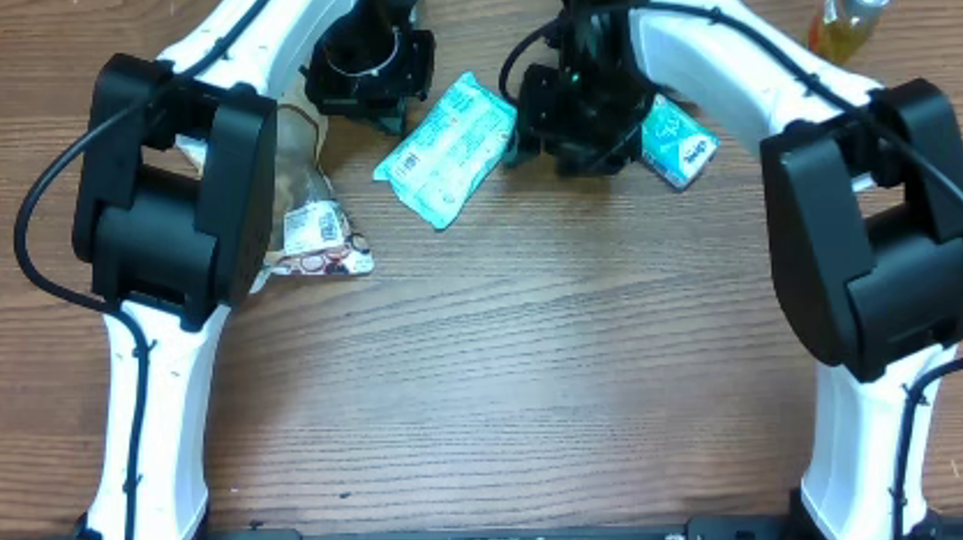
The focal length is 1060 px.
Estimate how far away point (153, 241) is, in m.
0.555
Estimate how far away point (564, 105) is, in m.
0.824
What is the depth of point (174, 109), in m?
0.569
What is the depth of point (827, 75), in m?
0.552
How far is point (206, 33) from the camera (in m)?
0.579
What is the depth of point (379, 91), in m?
0.835
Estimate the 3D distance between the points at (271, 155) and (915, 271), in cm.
32.9
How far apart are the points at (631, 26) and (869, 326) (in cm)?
24.7
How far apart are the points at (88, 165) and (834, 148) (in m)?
0.374
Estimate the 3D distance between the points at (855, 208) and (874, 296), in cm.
4.5
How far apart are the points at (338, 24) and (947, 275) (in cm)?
43.8
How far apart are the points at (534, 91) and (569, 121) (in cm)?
3.9
